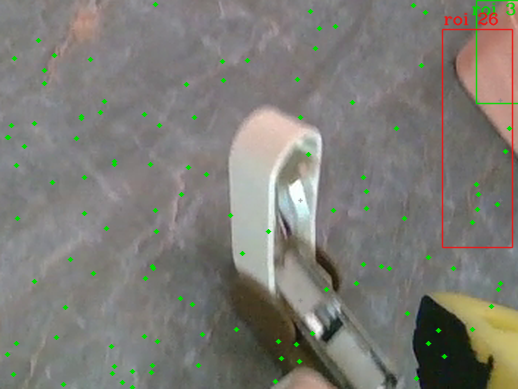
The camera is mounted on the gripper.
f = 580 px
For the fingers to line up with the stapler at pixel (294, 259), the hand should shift 0.031 m right.
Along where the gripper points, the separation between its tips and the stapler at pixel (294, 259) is 0.077 m.
